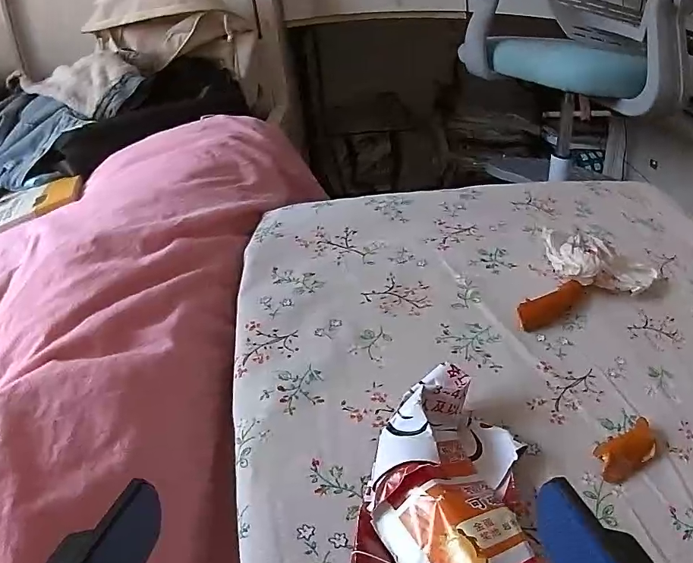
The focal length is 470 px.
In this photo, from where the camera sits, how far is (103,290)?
341mm

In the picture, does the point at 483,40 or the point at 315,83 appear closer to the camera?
the point at 483,40

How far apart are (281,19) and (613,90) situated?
27.39 inches

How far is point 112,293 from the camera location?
34.4 cm

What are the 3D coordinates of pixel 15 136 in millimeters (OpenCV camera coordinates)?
(-613, -301, 691)

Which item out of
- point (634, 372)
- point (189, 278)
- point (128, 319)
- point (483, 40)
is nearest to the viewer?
point (634, 372)

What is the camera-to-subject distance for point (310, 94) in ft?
3.845

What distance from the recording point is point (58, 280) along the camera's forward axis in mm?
347

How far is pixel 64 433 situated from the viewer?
0.243 m

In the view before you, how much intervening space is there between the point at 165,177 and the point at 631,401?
0.507 metres

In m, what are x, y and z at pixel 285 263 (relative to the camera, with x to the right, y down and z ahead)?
(-0.053, -0.016, 0.410)

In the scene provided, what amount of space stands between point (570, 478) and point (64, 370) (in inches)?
13.04

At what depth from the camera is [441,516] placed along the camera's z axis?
0.616 feet

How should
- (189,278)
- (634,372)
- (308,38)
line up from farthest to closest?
(308,38) → (189,278) → (634,372)

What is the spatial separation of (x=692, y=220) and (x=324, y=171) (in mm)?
1019

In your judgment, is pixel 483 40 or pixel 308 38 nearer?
pixel 483 40

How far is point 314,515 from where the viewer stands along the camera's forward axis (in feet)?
0.723

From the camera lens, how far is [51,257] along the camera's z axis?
0.372m

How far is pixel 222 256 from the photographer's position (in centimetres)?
42.7

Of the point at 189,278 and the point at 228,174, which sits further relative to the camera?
the point at 228,174

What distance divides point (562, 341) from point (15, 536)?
1.236 ft

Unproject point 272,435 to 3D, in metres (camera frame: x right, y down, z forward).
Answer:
(-0.045, 0.091, 0.265)

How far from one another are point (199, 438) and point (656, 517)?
0.288m
